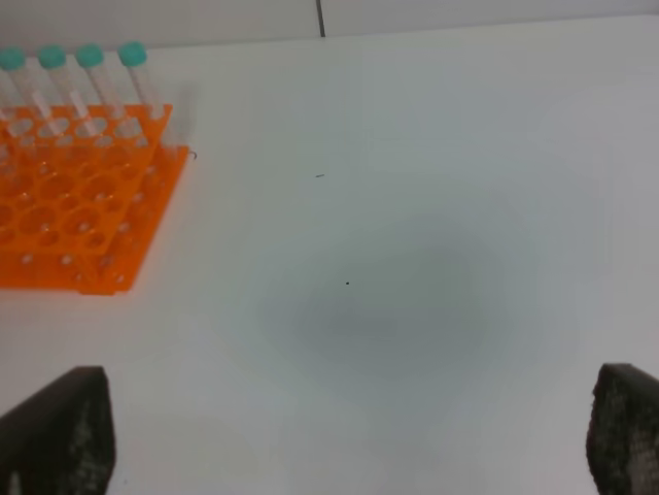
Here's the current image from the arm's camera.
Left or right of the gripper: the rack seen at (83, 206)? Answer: It's left for the rack seen at (83, 206).
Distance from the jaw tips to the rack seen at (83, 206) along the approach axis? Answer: 35.4 cm ahead.
